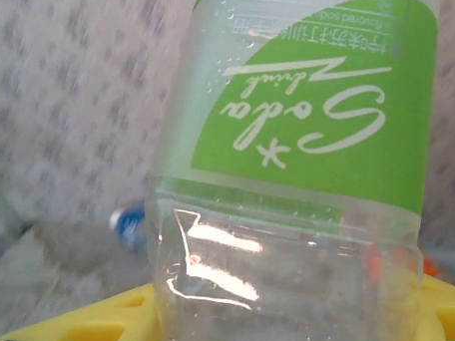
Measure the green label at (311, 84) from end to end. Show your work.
True size ~ 4.0 cm
Opposite edges: (228, 68), (429, 108)
Apparent size = sqrt((429 - 228)**2 + (108 - 68)**2) = 205 px
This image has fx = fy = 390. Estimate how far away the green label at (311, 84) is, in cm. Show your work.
Depth = focal length * true size / apparent size = 390 * 4.0 / 205 = 7.6 cm
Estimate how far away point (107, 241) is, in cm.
69.2
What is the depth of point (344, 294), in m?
0.063
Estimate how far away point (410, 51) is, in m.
0.075
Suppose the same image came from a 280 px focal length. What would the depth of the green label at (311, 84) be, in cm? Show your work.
Depth = focal length * true size / apparent size = 280 * 4.0 / 205 = 5.5 cm
